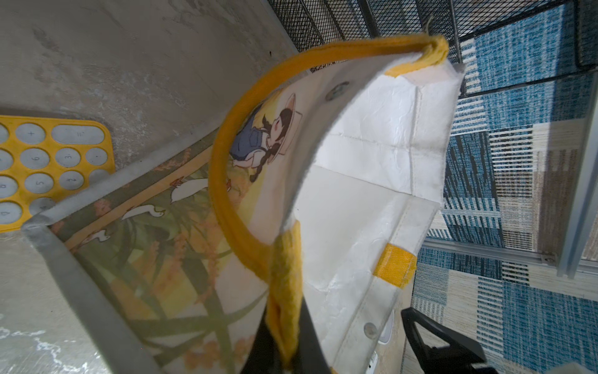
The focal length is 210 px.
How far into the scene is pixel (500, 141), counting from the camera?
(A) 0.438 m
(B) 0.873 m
A
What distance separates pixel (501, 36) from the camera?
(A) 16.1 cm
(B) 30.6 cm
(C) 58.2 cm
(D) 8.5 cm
B
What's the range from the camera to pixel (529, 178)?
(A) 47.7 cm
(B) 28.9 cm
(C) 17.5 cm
A
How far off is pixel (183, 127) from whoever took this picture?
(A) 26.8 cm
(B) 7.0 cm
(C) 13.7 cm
A
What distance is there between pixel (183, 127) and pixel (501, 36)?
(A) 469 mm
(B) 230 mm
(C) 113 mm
A
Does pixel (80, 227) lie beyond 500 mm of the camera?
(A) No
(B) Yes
A
